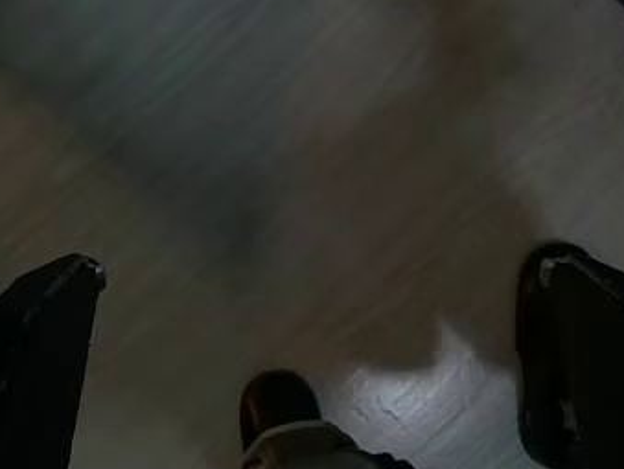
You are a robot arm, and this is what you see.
range to the surface at [275, 124] ... 62.7 cm
the surface at [153, 274] camera depth ... 61.3 cm
measured depth of the surface at [135, 446] ... 61.0 cm
